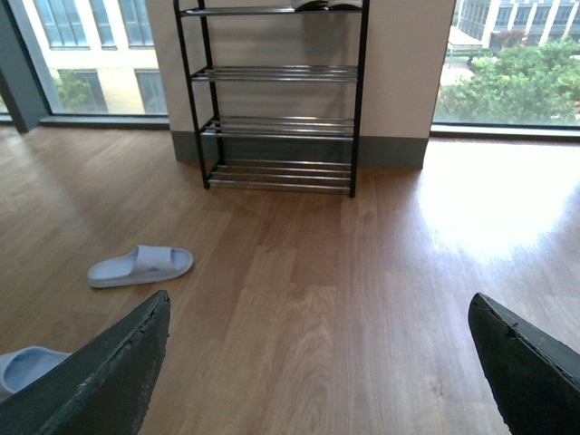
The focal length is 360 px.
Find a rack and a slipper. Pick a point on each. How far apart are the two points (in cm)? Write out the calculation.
Rack: pixel (299, 174), depth ≈ 131.7 cm
Slipper: pixel (149, 263), depth ≈ 86.4 cm
Offset in the image plane ≈ 45.9 cm
Depth offset = 131.7 - 86.4 = 45.3 cm
Total distance = √(offset in the image plane² + depth offset²) = √(45.9² + 45.3²) = 64.5 cm
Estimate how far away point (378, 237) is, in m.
0.968
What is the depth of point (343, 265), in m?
0.877
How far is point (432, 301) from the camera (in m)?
0.771
